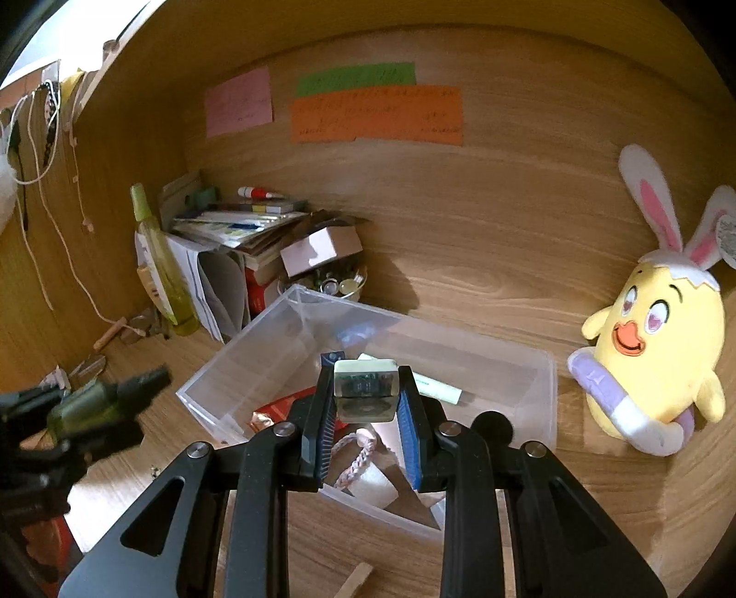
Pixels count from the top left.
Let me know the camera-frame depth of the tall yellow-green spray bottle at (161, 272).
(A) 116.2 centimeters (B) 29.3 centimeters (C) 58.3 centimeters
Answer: (B)
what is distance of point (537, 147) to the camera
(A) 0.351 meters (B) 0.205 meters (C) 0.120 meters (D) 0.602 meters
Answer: (B)
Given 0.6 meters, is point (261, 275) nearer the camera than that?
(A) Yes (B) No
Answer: (A)
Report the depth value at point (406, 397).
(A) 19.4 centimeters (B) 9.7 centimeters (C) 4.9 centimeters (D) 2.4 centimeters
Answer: (B)
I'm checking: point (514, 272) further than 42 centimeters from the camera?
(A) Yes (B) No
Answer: (B)
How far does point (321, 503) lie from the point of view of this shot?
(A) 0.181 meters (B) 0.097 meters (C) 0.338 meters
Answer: (A)
